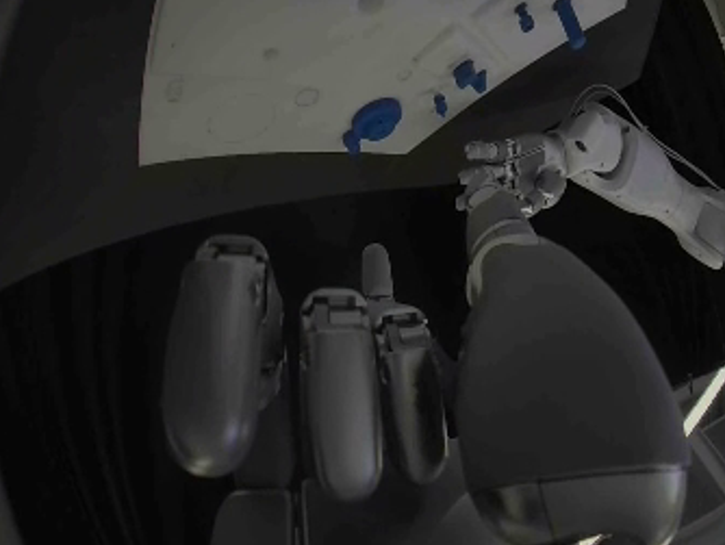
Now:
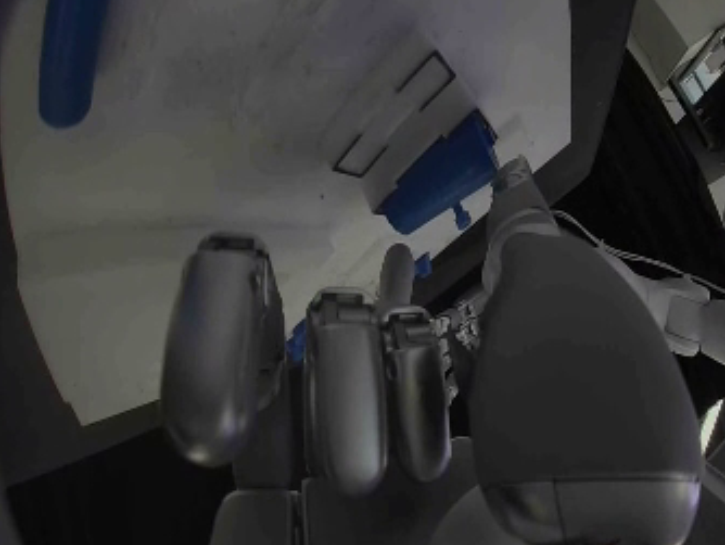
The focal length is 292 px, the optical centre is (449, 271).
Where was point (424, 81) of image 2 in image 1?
out of view
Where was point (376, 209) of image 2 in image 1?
out of view
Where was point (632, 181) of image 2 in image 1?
[681, 114]
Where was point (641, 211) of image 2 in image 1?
[685, 146]
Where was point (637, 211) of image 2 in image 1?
[681, 145]
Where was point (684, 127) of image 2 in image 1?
out of view
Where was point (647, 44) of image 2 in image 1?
out of view
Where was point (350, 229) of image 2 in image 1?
out of view
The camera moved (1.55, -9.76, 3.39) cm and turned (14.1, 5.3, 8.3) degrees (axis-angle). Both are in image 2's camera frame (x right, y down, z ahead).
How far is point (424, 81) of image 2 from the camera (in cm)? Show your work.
In image 1: out of view, so can't triangulate
Depth: about 10.0 cm
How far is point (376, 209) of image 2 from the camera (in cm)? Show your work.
In image 1: out of view, so can't triangulate
Depth: about 14.5 cm
